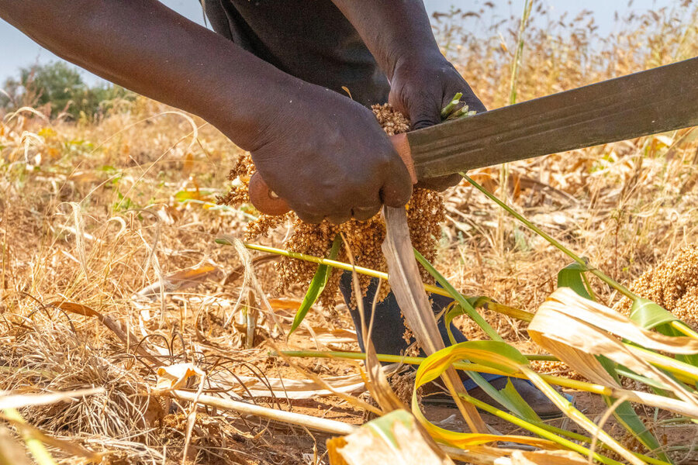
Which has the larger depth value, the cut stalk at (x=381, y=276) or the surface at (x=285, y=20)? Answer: the surface at (x=285, y=20)
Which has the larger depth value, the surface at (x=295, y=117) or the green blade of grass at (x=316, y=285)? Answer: the green blade of grass at (x=316, y=285)
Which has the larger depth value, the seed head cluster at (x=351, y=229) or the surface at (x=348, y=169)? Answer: the seed head cluster at (x=351, y=229)
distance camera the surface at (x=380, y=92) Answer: ~96.5 cm
